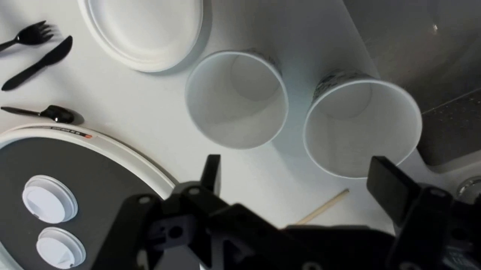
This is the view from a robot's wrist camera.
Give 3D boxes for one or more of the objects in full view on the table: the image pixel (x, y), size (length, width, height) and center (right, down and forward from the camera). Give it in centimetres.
1. white paper cup: [237, 99], [8.5, 8.4, 11.2], [0.6, -4.9, 28.4] cm

